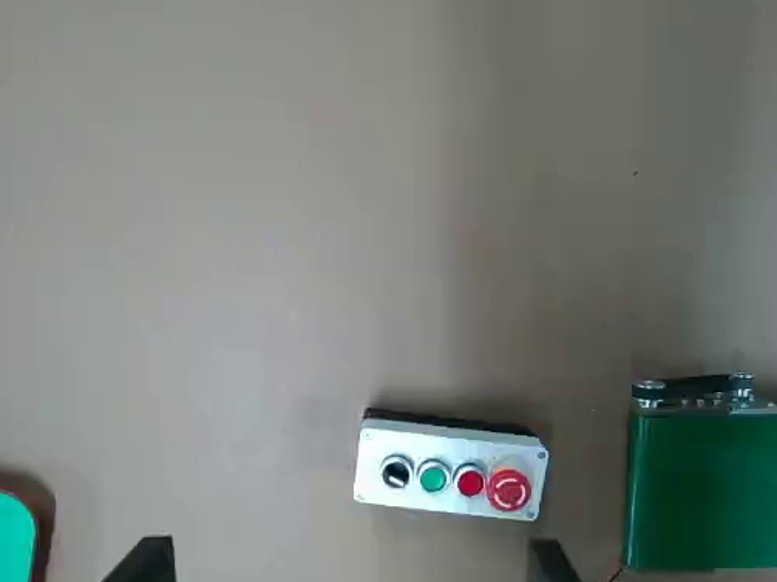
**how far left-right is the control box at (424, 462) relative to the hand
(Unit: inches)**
1.4 to the right

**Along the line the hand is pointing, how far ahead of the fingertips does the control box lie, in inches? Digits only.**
14.6

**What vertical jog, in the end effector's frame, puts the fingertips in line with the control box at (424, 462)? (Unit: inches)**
3.7 down

